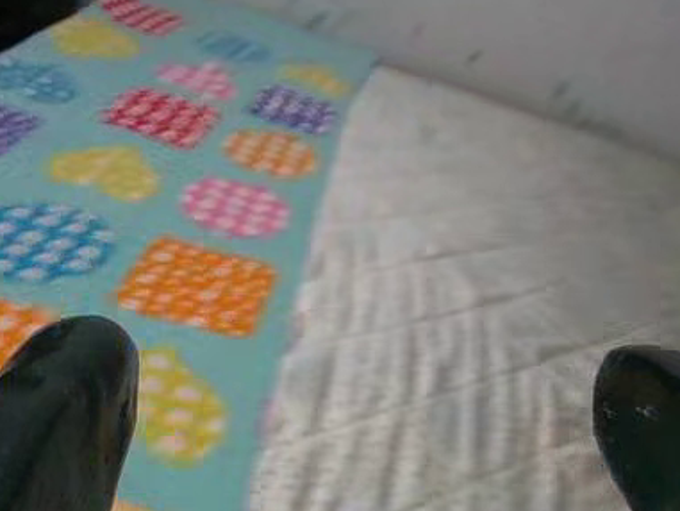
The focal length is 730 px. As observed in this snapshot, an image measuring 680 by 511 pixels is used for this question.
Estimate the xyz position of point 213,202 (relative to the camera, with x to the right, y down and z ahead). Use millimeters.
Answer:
(-146, -59, 843)

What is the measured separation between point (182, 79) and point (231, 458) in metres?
0.720

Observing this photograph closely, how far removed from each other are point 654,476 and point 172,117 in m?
0.967

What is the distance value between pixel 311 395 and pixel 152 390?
0.134 m

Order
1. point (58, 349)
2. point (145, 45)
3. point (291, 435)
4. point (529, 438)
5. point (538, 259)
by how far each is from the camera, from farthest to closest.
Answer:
point (145, 45) > point (538, 259) > point (529, 438) > point (291, 435) > point (58, 349)

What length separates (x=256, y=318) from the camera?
0.683 metres

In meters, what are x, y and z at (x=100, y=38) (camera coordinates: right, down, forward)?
(-0.366, -0.329, 1.133)

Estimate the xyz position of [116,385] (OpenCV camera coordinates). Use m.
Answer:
(-0.029, 0.017, 0.091)

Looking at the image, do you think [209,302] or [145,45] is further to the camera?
[145,45]

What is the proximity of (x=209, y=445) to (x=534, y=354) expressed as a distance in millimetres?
383

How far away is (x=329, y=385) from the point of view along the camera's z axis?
631 millimetres

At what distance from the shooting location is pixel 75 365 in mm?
82

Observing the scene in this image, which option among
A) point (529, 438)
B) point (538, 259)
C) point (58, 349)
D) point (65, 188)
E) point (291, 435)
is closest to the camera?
point (58, 349)

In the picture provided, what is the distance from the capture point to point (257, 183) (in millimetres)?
913

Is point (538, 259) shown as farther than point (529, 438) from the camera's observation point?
Yes

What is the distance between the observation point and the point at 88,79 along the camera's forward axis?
101.4 cm

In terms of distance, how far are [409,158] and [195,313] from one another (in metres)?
0.547

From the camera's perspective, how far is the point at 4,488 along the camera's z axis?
6.0 centimetres

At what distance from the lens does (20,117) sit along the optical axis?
0.879 meters

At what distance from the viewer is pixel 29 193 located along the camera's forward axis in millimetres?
755

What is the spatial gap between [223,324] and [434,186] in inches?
19.08

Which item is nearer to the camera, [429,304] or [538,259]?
[429,304]

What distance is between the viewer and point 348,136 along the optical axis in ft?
3.651
